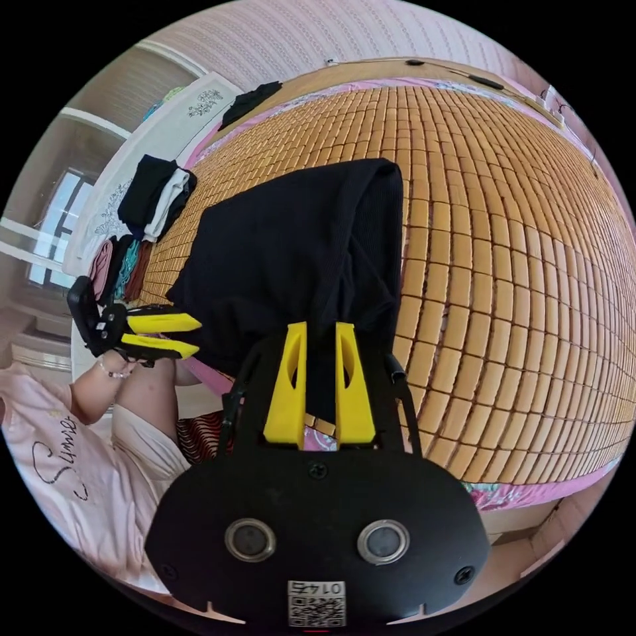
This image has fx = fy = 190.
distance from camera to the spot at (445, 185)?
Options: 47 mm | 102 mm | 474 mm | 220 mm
220 mm

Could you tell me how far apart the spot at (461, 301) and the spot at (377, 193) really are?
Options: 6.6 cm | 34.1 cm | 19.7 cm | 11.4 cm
19.7 cm

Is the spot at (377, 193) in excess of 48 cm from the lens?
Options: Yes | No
No

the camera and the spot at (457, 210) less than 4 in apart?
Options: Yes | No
No

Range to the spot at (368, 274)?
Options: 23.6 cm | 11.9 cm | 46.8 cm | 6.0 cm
23.6 cm

